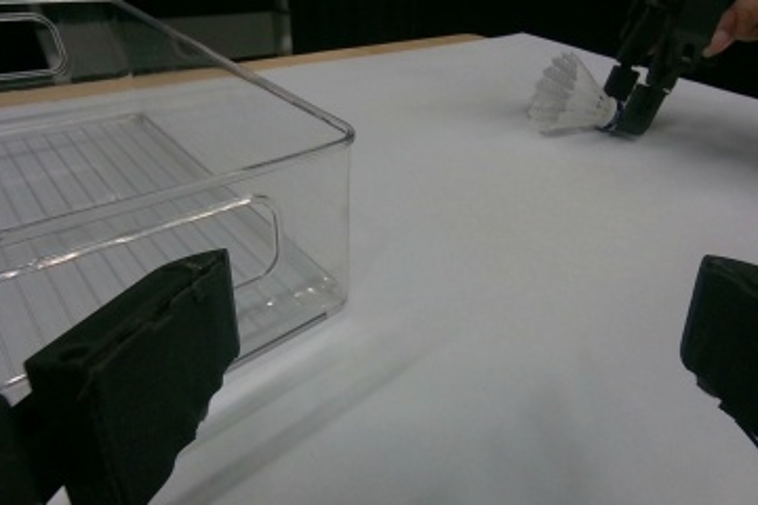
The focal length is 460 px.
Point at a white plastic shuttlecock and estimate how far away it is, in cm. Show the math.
Pixel: (573, 106)
Edge pixels: (543, 75), (587, 126)
Apparent size = sqrt((587 - 543)**2 + (126 - 75)**2) = 67 px
Physical size ~ 5.6 cm
Distance from the camera = focal length * physical size / apparent size = 460 * 5.6 / 67 = 38.4 cm
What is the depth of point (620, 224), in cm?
27.8
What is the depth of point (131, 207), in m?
0.114
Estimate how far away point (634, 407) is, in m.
0.173
